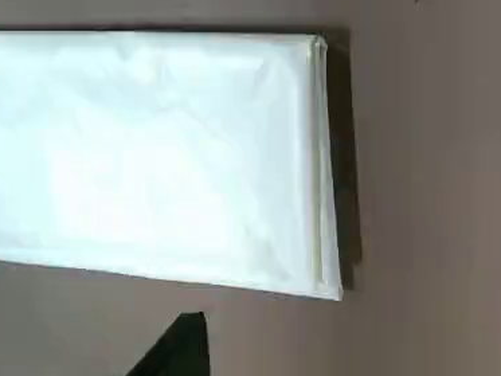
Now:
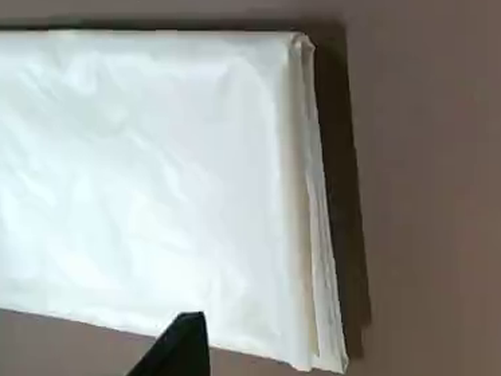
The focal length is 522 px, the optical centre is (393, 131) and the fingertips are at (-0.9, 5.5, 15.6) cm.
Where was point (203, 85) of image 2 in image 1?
[242, 75]
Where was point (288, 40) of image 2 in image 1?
[310, 41]
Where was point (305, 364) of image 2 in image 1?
[311, 295]
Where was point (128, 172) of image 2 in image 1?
[173, 144]
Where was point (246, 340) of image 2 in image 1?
[263, 277]
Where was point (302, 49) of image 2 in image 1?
[320, 47]
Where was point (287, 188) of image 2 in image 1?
[305, 154]
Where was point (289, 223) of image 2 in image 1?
[304, 182]
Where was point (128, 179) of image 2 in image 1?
[172, 149]
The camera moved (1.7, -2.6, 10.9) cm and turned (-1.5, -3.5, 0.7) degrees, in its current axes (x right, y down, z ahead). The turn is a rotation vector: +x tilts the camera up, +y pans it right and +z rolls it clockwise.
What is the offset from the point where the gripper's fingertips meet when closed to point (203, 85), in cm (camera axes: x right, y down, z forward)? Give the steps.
In image 1: (242, 75)
Lens distortion: small
With the camera's turn undone = (242, 75) rotated by (1.5, 3.5, -0.7) degrees = (275, 64)
Parallax in x = 275 - 203 = 72 px
Pixels from centre = 275 - 393 = -118 px
Depth = (focal length * move right - pixels from centre * move ahead) / parallax = (522 * 1.7 - (-118) * 10.9) / 72 = (887.4 - (-1286.2)) / 72 = 2173.6 / 72 = 30.2 cm
Right of the camera = (x - centre x) * depth / focal length = (203 - 393) * 30.2 / 522 = -11.0 cm
Down from the camera = (y - centre y) * depth / focal length = (85 - 131) * 30.2 / 522 = -2.7 cm
From the fingertips = (right, down, depth) - fingertips = (-11.0, -2.7, 30.2) - (-0.9, 5.5, 15.6) = (-10.1, -8.2, 14.6) cm
If I closed now, would that point be between the fingertips? no
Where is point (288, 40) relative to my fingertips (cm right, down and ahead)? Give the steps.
In image 1: (310, 41)
Lens distortion: small
With the camera's turn undone = (310, 41) rotated by (1.5, 3.5, -0.7) degrees = (341, 28)
Parallax in x = 341 - 288 = 53 px
Pixels from centre = 341 - 393 = -52 px
Depth = (focal length * move right - pixels from centre * move ahead) / parallax = (522 * 1.7 - (-52) * 10.9) / 53 = (887.4 - (-566.8)) / 53 = 1454.2 / 53 = 27.4 cm
Right of the camera = (x - centre x) * depth / focal length = (288 - 393) * 27.4 / 522 = -5.5 cm
Down from the camera = (y - centre y) * depth / focal length = (40 - 131) * 27.4 / 522 = -4.8 cm
From the fingertips = (right, down, depth) - fingertips = (-5.5, -4.8, 27.4) - (-0.9, 5.5, 15.6) = (-4.6, -10.3, 11.8) cm
If I closed now, would that point be between the fingertips? no
